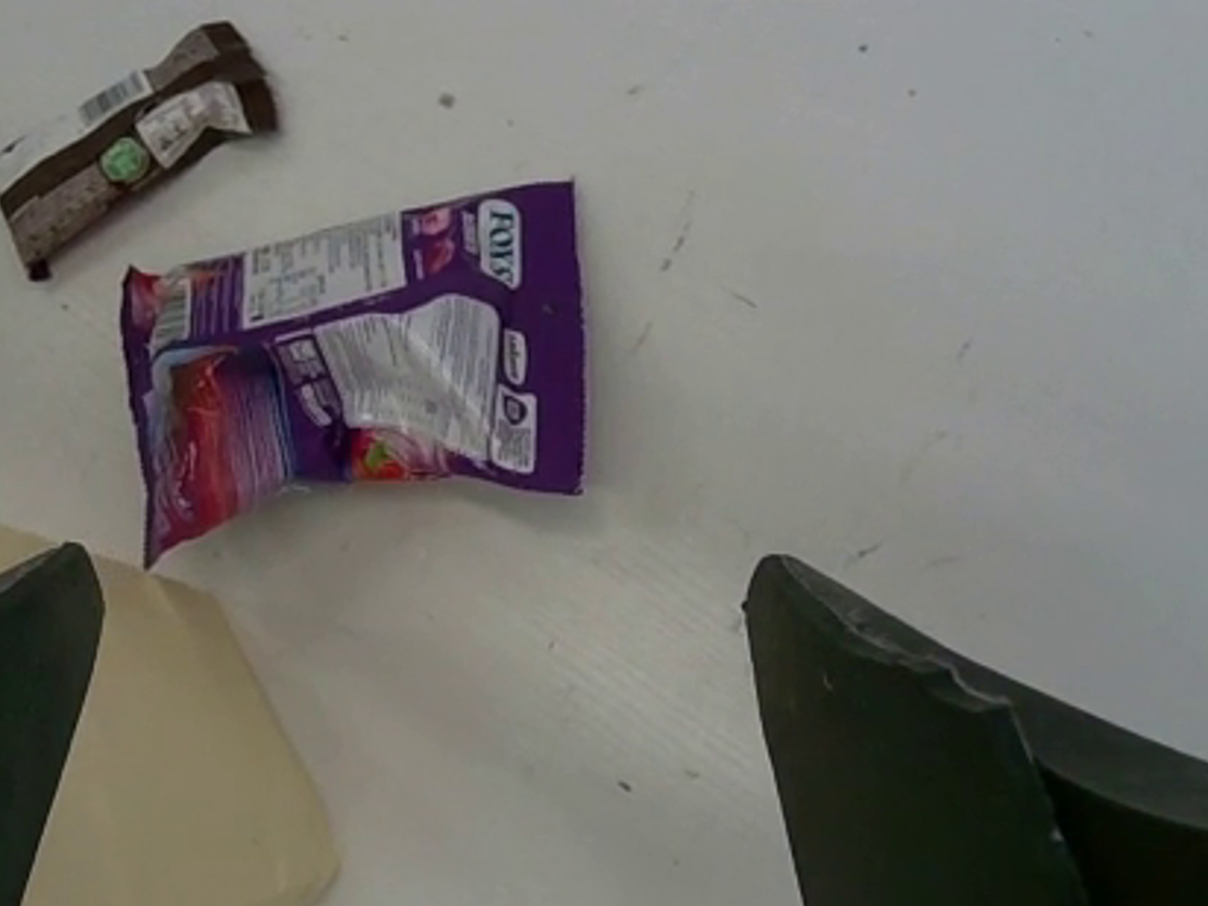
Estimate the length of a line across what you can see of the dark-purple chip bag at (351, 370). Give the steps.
Physical span: about 16.2 cm
Endpoints: (132, 406), (581, 334)
Span in pixels = sqrt((581 - 132)^2 + (406 - 334)^2) = 455 px
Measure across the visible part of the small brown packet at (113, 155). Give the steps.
Physical span: about 11.9 cm
Endpoints: (7, 223), (257, 65)
Span in pixels = sqrt((257 - 7)^2 + (223 - 65)^2) = 296 px
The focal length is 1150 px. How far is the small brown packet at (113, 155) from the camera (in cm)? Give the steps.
Depth = focal length * physical span / span in pixels = 1150 * 11.9 / 296 = 46.2 cm
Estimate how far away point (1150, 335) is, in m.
0.38
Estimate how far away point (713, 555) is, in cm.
38.9
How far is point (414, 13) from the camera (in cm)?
47.0
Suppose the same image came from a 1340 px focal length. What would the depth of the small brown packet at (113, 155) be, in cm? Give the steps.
Depth = focal length * physical span / span in pixels = 1340 * 11.9 / 296 = 53.9 cm
